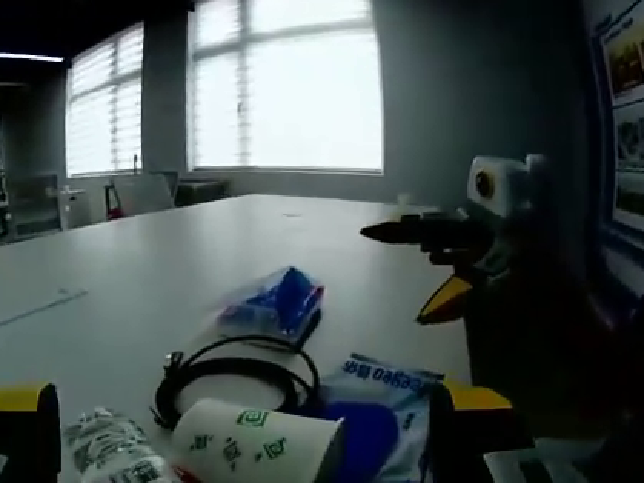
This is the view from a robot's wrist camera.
Q: Please verify whether the lens is less than 110 cm from the surface at 202,46. Yes or no?
A: No.
Q: Please verify whether the lens is less than 10 cm from the surface at 484,260. Yes or no?
A: No.
Q: Please verify whether the lens is less than 10 cm from the surface at 514,213. Yes or no?
A: No.
